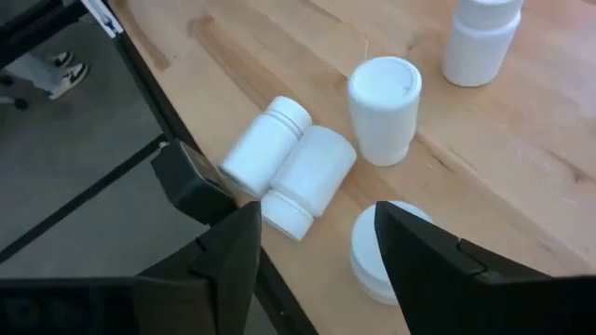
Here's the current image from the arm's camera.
Along the gripper's pointing direction, the upright bottle at (366,246) lies ahead of the fingertips by 3.8 cm.
You point straight at the upright bottle at (366,246) after moving 2.7 cm to the right and 3.8 cm down.
